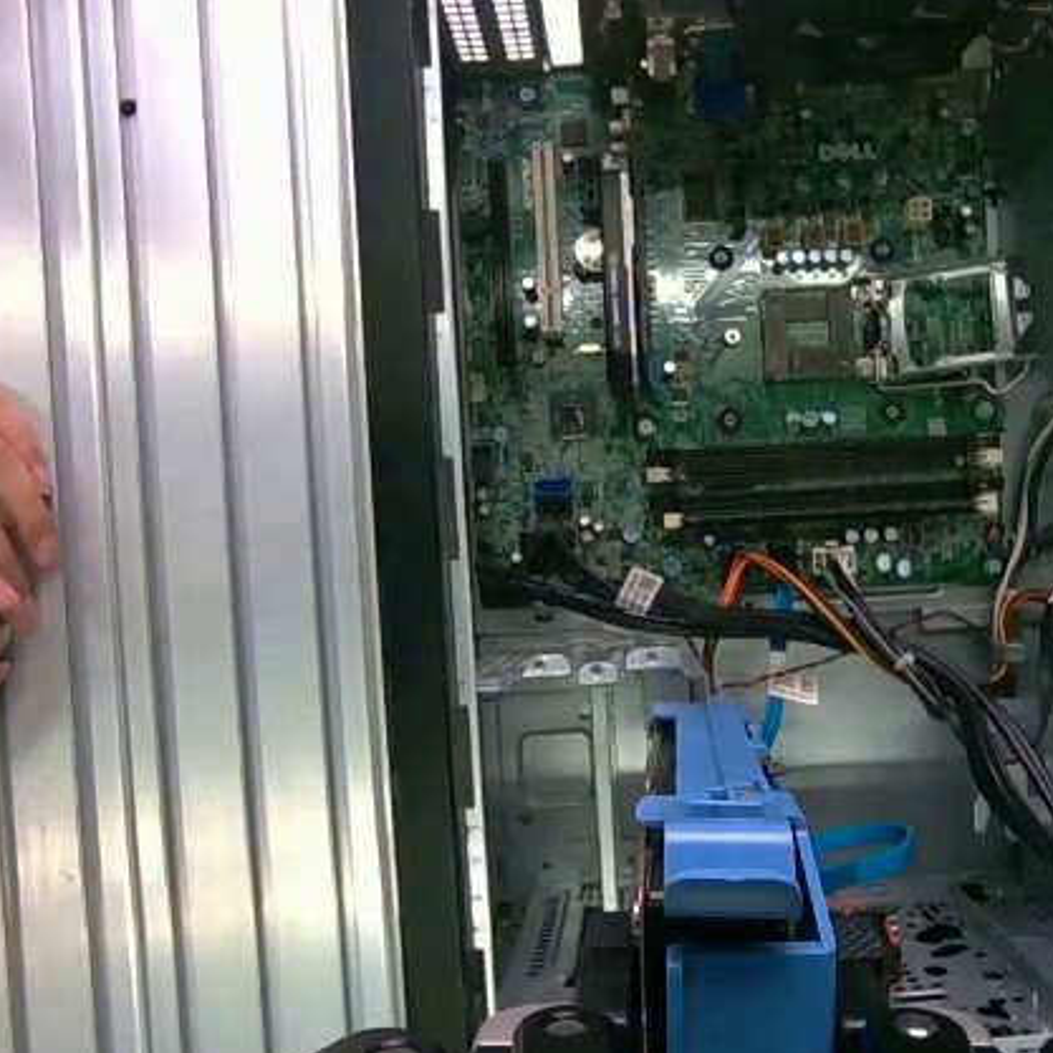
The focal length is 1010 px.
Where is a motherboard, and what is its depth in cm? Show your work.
Location: (733, 321)
Endpoints: (732, 94), (732, 549)
Apparent size = 549 - 94 = 455 px
Real size: about 20.8 cm
Depth = focal length * real size / apparent size = 1010 * 20.8 / 455 = 46.2 cm
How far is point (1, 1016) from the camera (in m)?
0.475
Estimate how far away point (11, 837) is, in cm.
47.8
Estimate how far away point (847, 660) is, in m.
0.484
